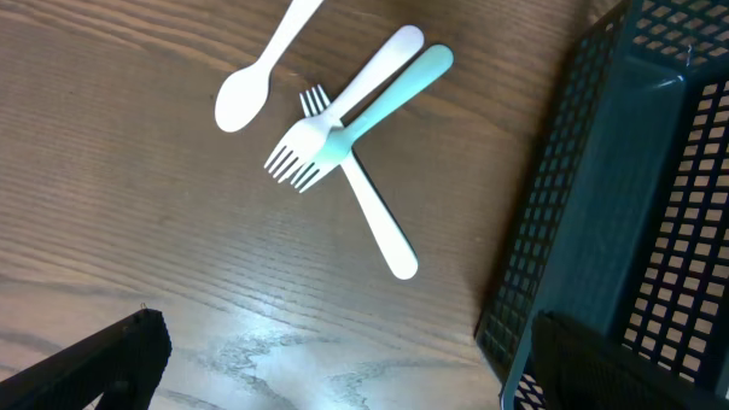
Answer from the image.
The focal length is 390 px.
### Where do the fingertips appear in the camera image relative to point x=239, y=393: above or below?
In the camera image, the fingertips are above point x=239, y=393.

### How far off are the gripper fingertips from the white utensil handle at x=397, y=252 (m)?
About 0.214 m.

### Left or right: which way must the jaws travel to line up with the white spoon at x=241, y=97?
Left, judging by the image.

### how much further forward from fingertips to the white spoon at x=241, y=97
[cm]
Close to 22.6 cm.

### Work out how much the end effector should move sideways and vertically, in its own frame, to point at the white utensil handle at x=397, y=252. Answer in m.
The gripper should go 0.041 m right and 0.103 m down.

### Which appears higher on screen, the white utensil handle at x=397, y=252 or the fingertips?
The white utensil handle at x=397, y=252 is higher in the photo.

